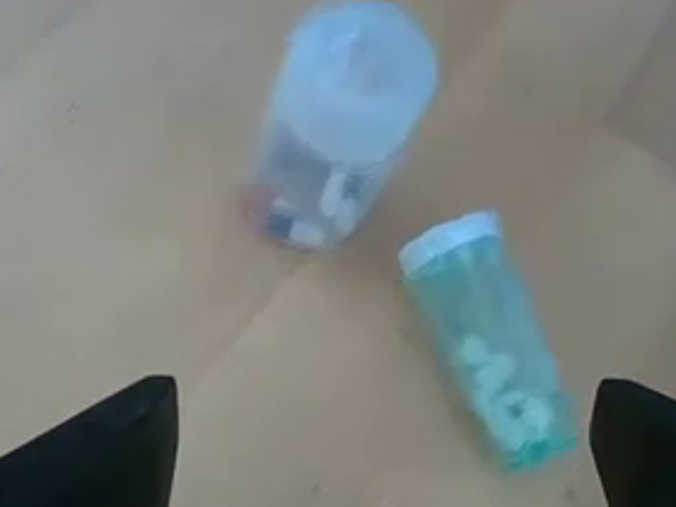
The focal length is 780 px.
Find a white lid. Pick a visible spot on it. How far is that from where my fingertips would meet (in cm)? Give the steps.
Where the fingertips would meet: pixel (386, 427), depth ≈ 11.0 cm
White lid: pixel (476, 225), depth ≈ 20.3 cm
Forward = object depth - fingertip depth = 20.3 - 11.0 = 9.3 cm
Right of the fingertips ≈ 3.2 cm
Down from the fingertips ≈ -3.6 cm
Distance = sqrt(forward^2 + right^2 + down^2) = sqrt(9.3^2 + 3.2^2 + (-3.6)^2) = 10.5 cm
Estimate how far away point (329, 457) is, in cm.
19.3
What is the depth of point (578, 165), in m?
0.246
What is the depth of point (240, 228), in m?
0.210
